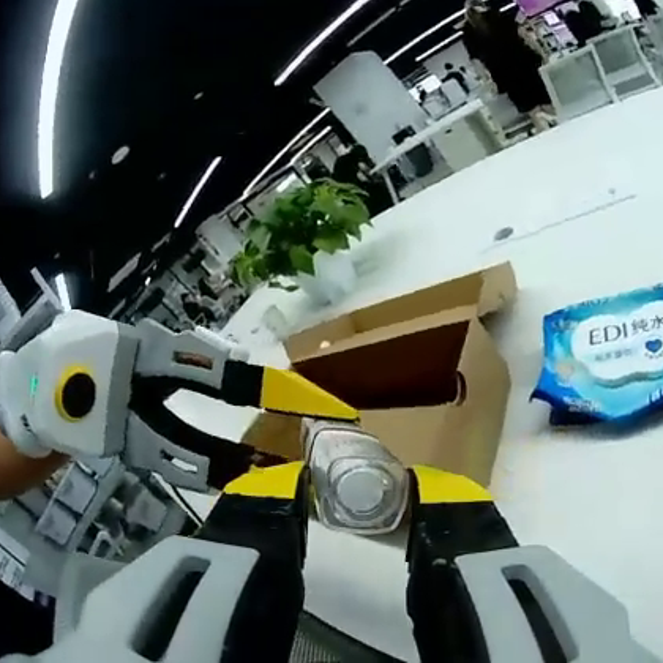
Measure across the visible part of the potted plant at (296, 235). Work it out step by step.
Real size ≈ 23.7 cm
Endpoints: (250, 224), (348, 248)
Size in the image = √((348 - 250)² + (248 - 224)²) = 101 px
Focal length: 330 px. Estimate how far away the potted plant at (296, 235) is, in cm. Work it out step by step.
Distance = focal length × real size / size in the image = 330 × 23.7 / 101 = 77.4 cm
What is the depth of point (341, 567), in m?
0.25
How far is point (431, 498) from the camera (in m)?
0.08
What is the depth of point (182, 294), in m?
5.91
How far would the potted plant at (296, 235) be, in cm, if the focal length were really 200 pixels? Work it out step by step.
Distance = focal length × real size / size in the image = 200 × 23.7 / 101 = 46.9 cm
